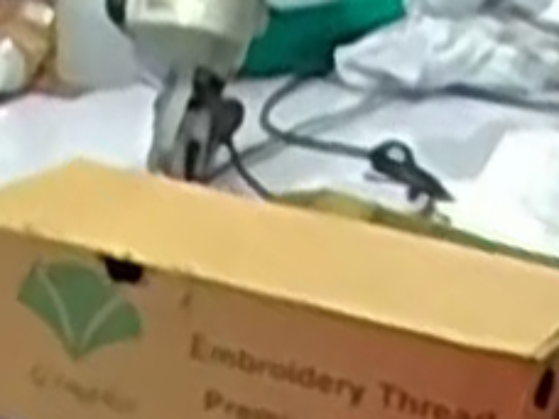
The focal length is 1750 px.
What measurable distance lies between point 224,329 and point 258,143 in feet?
2.20

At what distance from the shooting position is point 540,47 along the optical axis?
1.82m

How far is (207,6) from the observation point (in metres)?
1.24

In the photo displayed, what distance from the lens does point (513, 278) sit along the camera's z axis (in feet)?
3.07

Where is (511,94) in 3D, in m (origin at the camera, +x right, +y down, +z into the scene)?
(0.223, -0.111, 1.710)

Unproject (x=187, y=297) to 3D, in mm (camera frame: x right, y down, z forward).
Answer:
(-47, 45, 892)

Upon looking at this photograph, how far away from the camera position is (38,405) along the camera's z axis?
949 mm

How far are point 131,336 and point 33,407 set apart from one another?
0.08 m

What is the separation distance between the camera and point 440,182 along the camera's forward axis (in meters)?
1.42

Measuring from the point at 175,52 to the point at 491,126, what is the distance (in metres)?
0.48

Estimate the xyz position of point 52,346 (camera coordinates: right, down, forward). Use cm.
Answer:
(-12.3, 7.4, 94.0)

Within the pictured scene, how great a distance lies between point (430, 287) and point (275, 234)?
3.63 inches

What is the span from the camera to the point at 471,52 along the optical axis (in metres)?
1.73

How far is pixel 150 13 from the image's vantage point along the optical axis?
4.081ft

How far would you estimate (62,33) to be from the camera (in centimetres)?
174.0

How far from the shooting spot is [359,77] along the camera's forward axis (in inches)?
68.49
